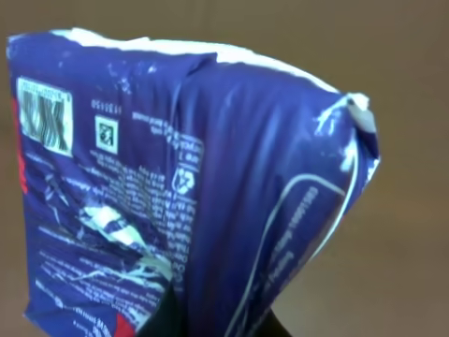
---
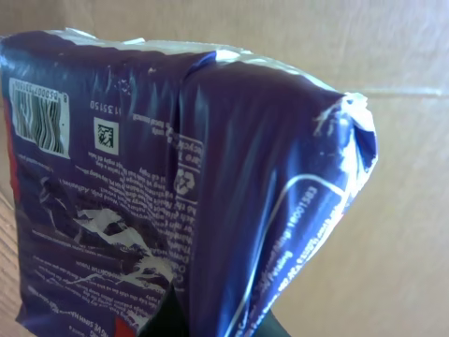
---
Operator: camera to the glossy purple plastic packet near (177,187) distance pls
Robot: 7.3 centimetres, roughly.
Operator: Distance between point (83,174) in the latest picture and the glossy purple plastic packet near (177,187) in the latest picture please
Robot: It comes to 3.9 centimetres.
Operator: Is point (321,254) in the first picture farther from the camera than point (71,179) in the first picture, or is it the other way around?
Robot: Point (321,254) in the first picture is further away.
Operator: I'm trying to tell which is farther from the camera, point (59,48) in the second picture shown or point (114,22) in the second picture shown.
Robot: Point (114,22) in the second picture shown, it's more distant.
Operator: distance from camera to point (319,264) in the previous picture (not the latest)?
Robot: The camera is 45.5 centimetres from point (319,264) in the previous picture (not the latest).
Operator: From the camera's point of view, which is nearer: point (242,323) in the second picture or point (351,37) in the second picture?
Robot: Closer: point (242,323) in the second picture
